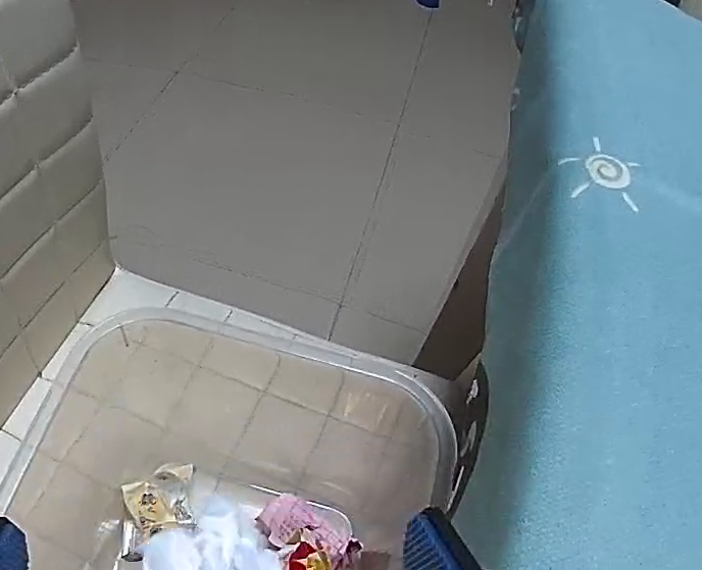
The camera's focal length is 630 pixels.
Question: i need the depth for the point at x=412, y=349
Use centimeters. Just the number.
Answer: 114.4

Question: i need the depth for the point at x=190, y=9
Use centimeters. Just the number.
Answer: 178.1

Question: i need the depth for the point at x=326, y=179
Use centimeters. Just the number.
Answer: 137.4

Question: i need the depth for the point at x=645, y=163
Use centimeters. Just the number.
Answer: 28.9

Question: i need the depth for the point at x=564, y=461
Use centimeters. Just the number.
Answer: 18.7

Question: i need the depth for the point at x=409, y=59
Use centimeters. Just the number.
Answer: 176.3

